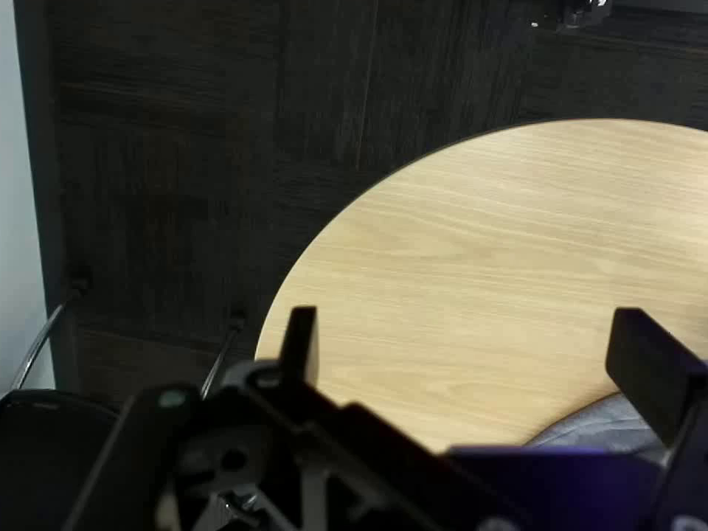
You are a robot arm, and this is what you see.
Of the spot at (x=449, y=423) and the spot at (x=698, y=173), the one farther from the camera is the spot at (x=449, y=423).
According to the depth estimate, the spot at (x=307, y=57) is 1.43 m from the camera.
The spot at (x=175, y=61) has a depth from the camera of 1.49 m.
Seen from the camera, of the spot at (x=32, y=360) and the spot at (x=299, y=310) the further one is the spot at (x=32, y=360).
